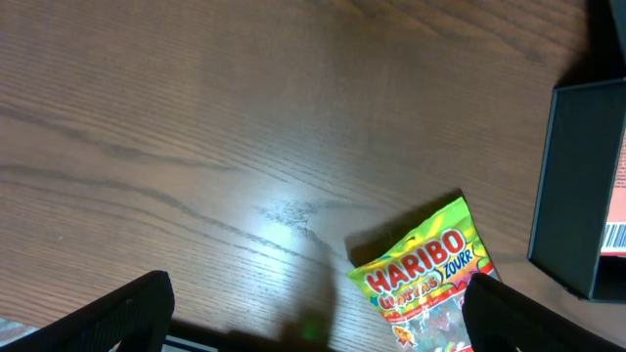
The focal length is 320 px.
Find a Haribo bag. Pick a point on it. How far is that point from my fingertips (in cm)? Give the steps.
Where the fingertips would meet: pixel (311, 289), depth: about 9.5 cm
Haribo bag: pixel (412, 283), depth: about 32.5 cm
Forward = object depth - fingertip depth = 32.5 - 9.5 = 23.0 cm
Right of the fingertips: about 10.1 cm
Down from the fingertips: about 7.5 cm
Total distance = sqrt(forward^2 + right^2 + down^2) = sqrt(23.0^2 + 10.1^2 + 7.5^2) = 26.2 cm
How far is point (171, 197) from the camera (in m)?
0.352
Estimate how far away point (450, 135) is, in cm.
32.1
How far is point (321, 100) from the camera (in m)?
0.322
